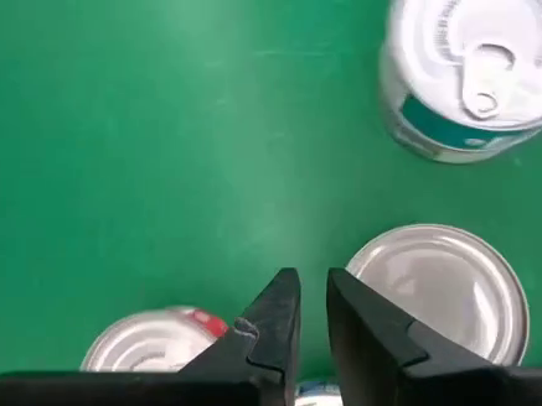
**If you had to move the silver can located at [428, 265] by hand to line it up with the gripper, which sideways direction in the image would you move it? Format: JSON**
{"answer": "left"}

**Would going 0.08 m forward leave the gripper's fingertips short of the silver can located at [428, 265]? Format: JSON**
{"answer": true}

